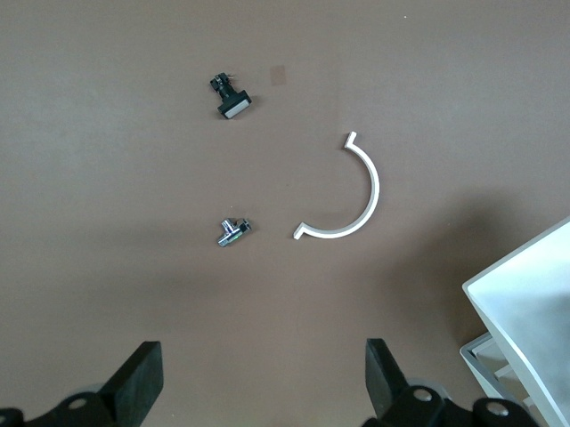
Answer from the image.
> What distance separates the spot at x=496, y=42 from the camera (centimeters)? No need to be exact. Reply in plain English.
From the lens, the spot at x=496, y=42 is about 54 centimeters away.
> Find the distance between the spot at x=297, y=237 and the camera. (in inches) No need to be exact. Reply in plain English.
The depth of the spot at x=297, y=237 is 23 inches.
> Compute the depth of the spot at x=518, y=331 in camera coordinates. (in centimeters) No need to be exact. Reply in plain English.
Seen from the camera, the spot at x=518, y=331 lies at a depth of 38 centimeters.
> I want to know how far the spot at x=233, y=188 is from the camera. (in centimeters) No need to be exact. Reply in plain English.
The camera sees the spot at x=233, y=188 at a depth of 58 centimeters.
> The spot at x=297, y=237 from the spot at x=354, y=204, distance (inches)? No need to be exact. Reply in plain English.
The straight-line distance between the spot at x=297, y=237 and the spot at x=354, y=204 is 4 inches.
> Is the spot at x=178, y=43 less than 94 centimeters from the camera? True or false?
true
